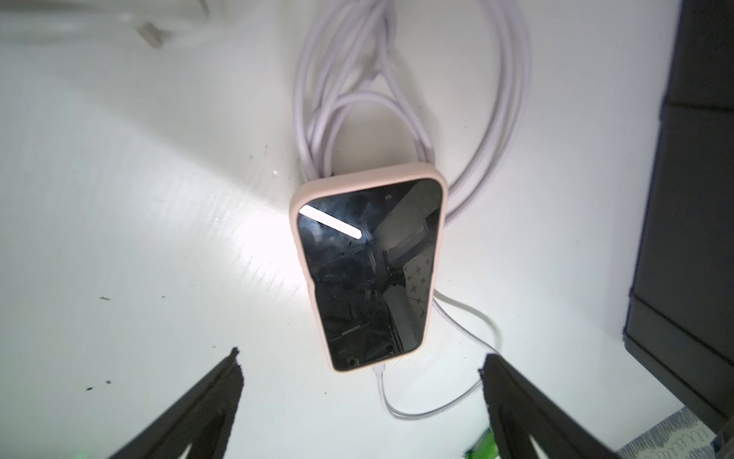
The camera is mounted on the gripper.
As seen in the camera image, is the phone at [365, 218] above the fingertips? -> Yes.
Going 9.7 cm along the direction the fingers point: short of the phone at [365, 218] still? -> No.
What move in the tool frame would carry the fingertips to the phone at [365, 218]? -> Right by 0.1 cm; up by 3.7 cm; forward by 4.3 cm.
